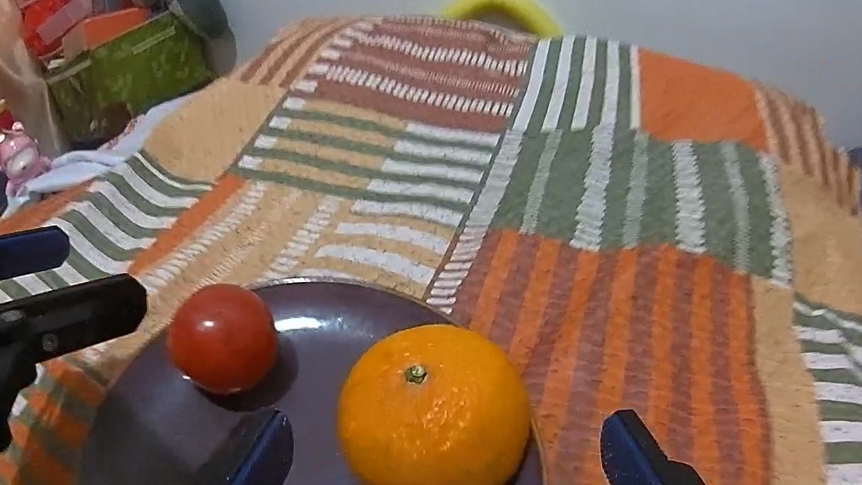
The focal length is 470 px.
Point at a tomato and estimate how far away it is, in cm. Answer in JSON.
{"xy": [222, 336], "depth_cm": 17.2}
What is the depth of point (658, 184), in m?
0.281
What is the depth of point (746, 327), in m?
0.217
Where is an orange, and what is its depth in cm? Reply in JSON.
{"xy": [434, 418], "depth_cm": 13.9}
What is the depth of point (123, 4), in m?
0.969
